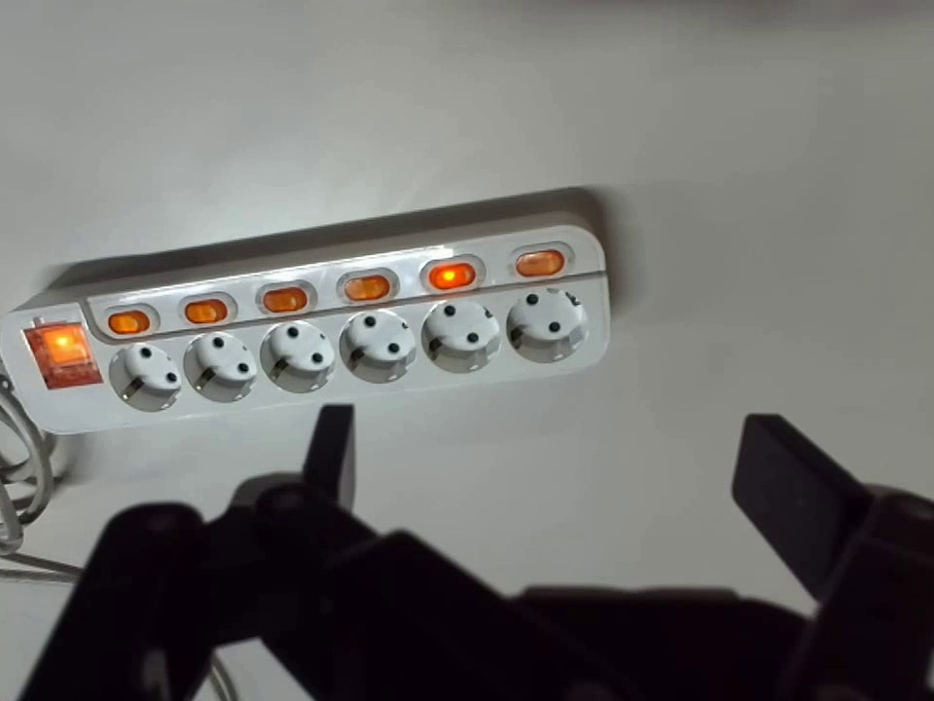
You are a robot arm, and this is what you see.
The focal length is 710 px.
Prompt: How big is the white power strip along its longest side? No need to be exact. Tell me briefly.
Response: About 310 mm, I think.

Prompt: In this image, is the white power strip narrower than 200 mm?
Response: Yes.

